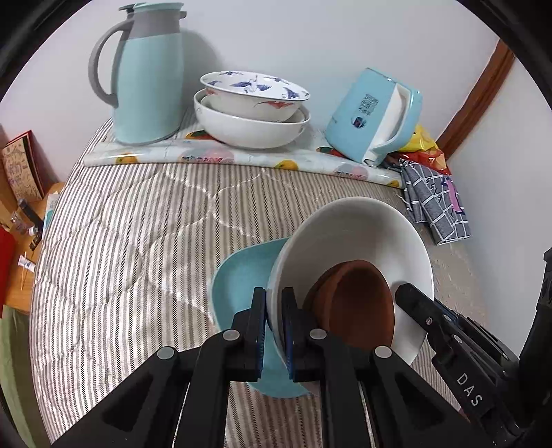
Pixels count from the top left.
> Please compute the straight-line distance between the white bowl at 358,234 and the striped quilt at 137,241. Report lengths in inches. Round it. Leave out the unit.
9
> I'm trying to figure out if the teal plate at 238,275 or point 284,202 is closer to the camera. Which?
teal plate at 238,275
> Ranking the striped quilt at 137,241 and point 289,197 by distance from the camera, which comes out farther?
point 289,197
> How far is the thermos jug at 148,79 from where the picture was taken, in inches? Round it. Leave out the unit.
8
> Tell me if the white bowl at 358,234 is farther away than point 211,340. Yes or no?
yes
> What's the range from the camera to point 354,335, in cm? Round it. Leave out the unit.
12
